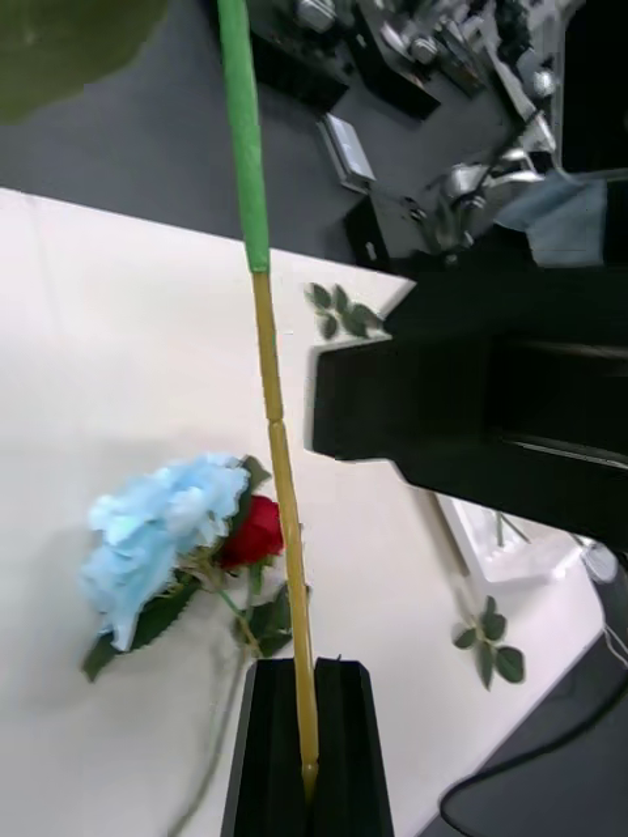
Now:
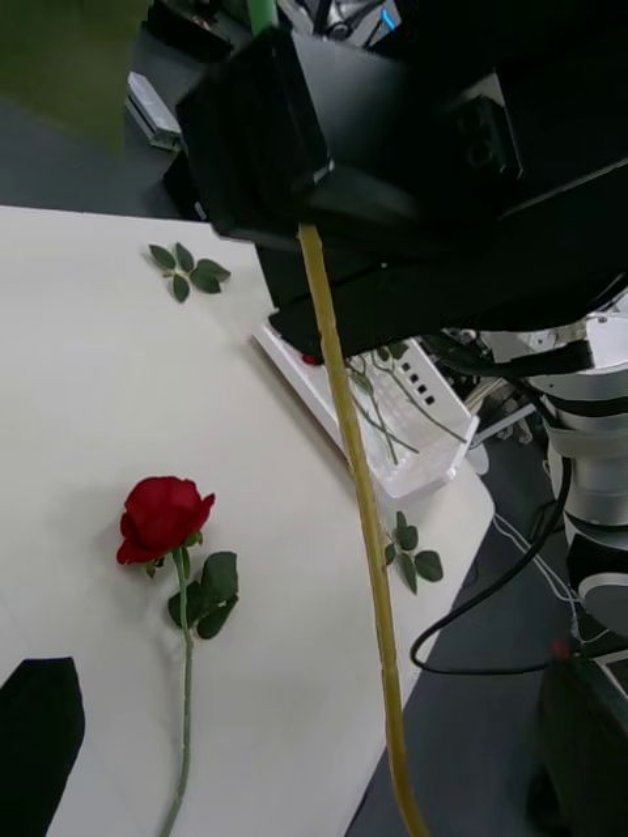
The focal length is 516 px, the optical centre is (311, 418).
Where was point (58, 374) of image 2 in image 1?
[204, 384]
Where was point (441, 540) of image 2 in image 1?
[531, 641]
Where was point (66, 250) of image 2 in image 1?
[239, 277]
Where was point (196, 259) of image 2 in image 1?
[351, 303]
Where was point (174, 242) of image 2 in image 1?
[334, 284]
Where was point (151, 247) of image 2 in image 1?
[312, 285]
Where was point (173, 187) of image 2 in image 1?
[351, 226]
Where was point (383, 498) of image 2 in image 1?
[478, 578]
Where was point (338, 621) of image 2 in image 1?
[396, 689]
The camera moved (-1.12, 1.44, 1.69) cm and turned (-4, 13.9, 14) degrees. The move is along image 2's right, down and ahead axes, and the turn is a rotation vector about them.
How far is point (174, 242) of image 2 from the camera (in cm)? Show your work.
Same point in image 1: (334, 284)
Lens distortion: small
With the camera's turn undone = (334, 284) rotated by (4, -13.9, -14) degrees = (168, 255)
Disparity in y = 255 - 242 = 13 px
Pixels from centre = 255 - 418 = -163 px
Depth = (focal length * move down - pixels from centre * move ahead) / disparity = (516 * 1.44 - (-163) * 1.69) / 13 = (743.04 - (-275.47)) / 13 = 1018.51 / 13 = 78.3 cm
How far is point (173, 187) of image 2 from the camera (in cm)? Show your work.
Same point in image 1: (351, 226)
Lens distortion: small
With the camera's turn undone = (351, 226) rotated by (4, -13.9, -14) degrees = (170, 191)
Disparity in y = 191 - 187 = 4 px, too small to triangulate
Estimated depth ~ 235.0 cm
